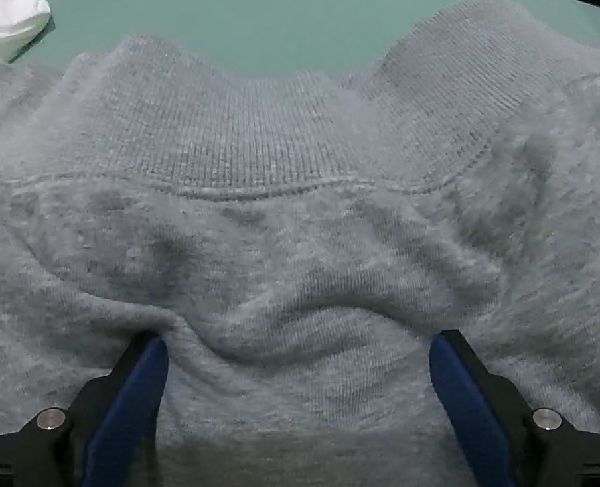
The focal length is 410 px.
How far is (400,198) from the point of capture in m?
0.115

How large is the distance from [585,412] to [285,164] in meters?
0.110

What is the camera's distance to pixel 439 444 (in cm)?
9.1

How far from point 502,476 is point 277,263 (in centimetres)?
7.5

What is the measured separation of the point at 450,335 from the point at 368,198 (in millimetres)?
44

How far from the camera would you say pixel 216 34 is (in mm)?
244

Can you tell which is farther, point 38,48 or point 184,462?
point 38,48

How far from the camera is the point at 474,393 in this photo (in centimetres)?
8.1

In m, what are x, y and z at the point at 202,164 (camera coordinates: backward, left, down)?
(-0.117, 0.028, -0.023)

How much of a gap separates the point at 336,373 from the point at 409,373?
0.065 feet

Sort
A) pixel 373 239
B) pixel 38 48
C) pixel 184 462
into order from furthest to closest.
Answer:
1. pixel 38 48
2. pixel 373 239
3. pixel 184 462

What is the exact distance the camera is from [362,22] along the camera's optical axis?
0.242 m

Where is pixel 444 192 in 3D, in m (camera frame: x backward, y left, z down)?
(-0.116, -0.043, -0.015)

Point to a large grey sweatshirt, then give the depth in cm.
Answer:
(277,217), 11.3 cm

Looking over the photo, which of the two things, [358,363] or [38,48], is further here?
[38,48]

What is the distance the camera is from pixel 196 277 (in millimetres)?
107

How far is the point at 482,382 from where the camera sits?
3.25 inches

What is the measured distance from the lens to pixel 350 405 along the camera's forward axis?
9.9 centimetres
